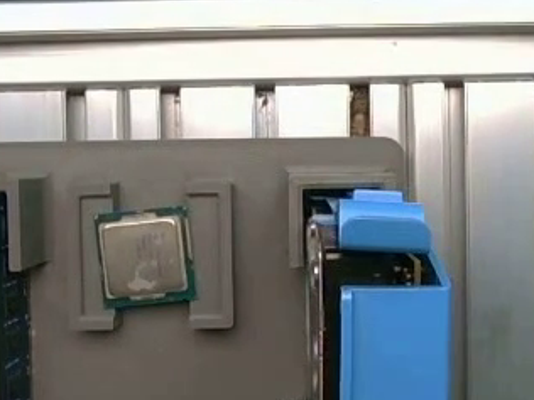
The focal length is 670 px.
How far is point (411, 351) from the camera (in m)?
0.120
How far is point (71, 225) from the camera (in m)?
0.264
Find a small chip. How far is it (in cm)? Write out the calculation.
Position in the image: (147, 267)
Edge pixels: (140, 212), (149, 301)
Size in pixels = √((149 − 140)² + (301 − 212)²) = 89 px
Actual size ≈ 3.5 cm
Distance = focal length × actual size / size in pixels = 670 × 3.5 / 89 = 26.3 cm
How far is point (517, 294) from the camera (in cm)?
28.6
